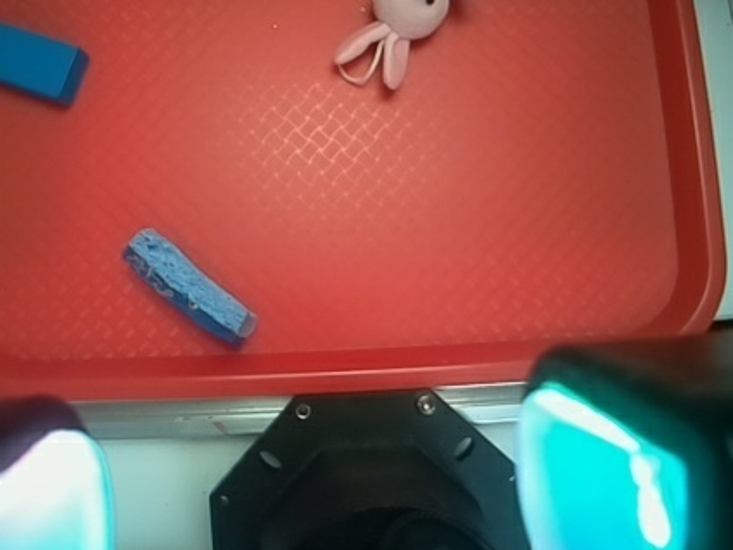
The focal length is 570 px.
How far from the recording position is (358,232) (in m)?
0.292

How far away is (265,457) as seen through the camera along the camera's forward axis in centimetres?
27.2

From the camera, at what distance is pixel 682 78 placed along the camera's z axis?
30.4 centimetres

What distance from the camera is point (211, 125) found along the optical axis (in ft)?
0.935

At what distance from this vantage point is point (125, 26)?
280 mm

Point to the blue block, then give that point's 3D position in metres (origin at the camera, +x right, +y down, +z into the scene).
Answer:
[25,59], at (-0.170, -0.107, 0.260)

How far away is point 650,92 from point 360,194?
6.70 inches

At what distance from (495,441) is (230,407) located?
133 mm

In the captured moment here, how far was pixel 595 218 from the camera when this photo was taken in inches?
12.05

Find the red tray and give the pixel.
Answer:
(313, 369)

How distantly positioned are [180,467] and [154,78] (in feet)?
0.655

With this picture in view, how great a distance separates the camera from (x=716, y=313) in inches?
12.36

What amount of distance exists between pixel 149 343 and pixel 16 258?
0.082 meters

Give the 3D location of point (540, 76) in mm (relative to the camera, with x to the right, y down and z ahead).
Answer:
(94, -106, 304)

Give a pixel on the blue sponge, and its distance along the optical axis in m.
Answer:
(189,286), 0.258 m

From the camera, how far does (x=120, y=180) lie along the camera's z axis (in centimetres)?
28.0

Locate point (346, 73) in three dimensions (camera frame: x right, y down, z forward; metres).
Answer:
(-0.010, -0.105, 0.292)
